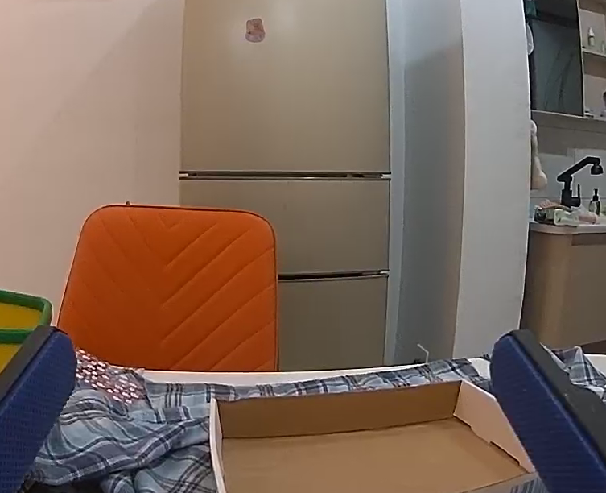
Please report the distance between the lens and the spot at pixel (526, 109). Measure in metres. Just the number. 1.353
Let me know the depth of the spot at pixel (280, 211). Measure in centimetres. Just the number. 118.7
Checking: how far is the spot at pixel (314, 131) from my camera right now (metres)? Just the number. 1.176
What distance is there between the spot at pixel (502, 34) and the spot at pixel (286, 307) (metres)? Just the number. 1.017
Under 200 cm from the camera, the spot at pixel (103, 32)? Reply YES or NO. YES
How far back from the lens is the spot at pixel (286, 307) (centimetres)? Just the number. 122.2
